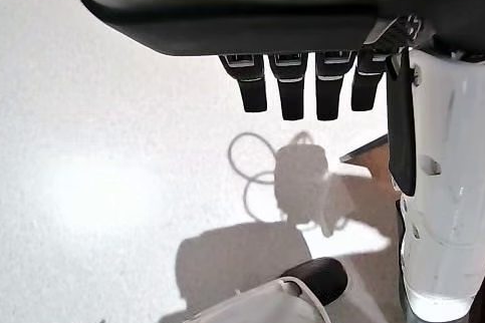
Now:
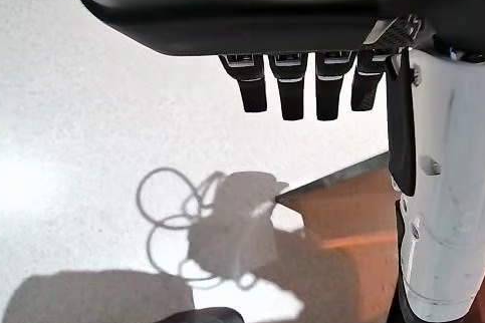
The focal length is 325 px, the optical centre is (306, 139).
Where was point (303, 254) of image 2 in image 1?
[379, 201]
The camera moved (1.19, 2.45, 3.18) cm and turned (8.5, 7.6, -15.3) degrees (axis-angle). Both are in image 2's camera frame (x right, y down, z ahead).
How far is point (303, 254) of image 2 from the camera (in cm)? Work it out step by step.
Same point in image 1: (379, 201)
Lens distortion: small
Without the rotation = (379, 201) rotated by (-8.5, -7.6, 15.3) degrees = (312, 263)
Shift in x = 312 - 303 = 9 px, too small to triangulate
Estimated depth ~ 47.5 cm
